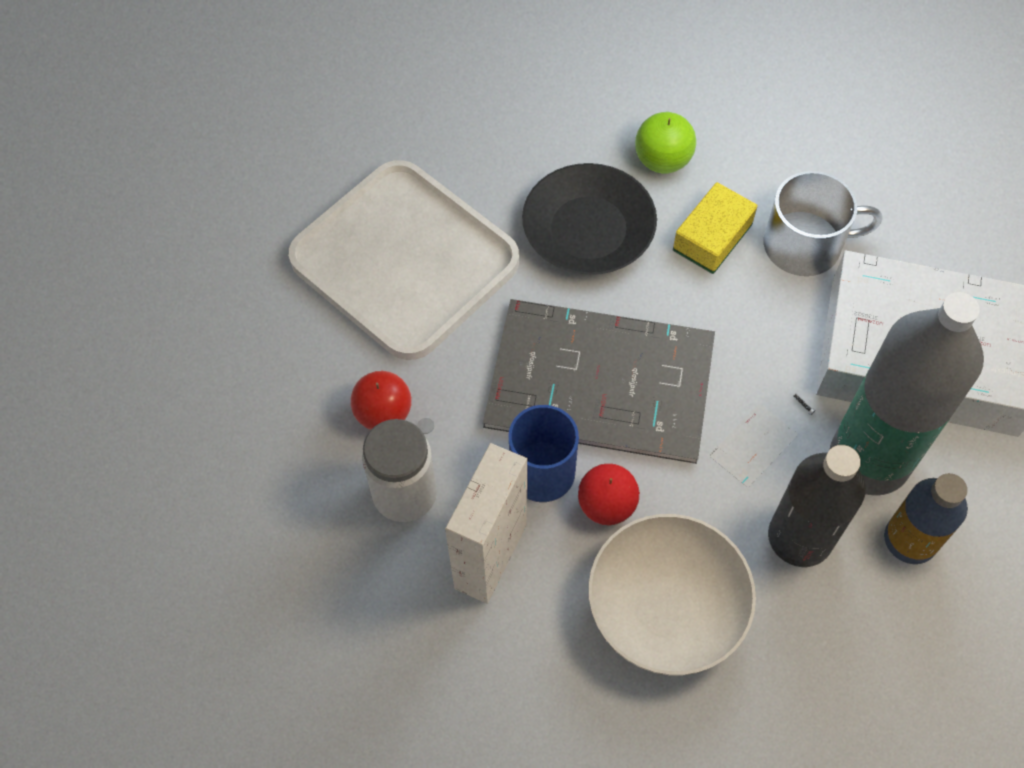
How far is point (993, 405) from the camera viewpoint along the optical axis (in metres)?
1.295

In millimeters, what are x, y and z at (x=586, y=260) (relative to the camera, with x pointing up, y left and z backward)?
(143, -86, -1441)

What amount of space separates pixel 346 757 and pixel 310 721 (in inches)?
1.98

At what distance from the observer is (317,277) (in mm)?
1437

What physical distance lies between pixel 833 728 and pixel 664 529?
24.9cm

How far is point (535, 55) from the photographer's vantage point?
159.2 cm

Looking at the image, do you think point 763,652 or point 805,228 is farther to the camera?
point 805,228

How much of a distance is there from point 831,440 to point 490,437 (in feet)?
1.204

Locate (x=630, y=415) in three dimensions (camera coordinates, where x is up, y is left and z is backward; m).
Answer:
(-0.034, -0.128, -1.342)

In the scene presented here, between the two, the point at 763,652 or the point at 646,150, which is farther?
the point at 646,150

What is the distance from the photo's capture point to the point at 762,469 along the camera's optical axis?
1324 millimetres

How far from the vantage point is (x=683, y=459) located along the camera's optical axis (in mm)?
1328

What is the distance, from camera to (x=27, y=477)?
1.327 metres

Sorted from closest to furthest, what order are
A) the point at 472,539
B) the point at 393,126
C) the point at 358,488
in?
the point at 472,539 → the point at 358,488 → the point at 393,126

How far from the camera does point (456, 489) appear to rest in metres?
1.317

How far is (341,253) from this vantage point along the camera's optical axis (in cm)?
145.2

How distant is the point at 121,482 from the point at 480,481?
1.414 feet
